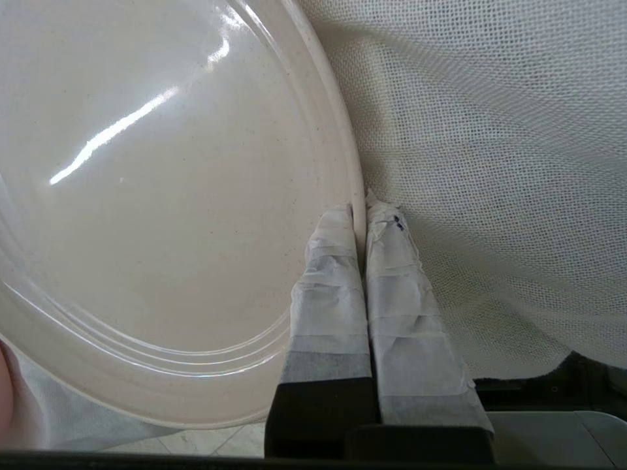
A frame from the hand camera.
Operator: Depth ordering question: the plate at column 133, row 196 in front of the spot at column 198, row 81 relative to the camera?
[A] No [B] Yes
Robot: [A]
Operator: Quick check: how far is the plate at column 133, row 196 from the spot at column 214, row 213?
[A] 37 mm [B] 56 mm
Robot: [A]
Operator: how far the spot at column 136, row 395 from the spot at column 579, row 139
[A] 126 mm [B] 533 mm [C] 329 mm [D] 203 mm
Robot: [D]
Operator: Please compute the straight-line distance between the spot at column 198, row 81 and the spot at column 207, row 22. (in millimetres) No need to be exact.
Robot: 18 mm
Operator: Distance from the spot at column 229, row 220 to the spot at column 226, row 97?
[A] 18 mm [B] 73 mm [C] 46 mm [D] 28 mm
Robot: [C]
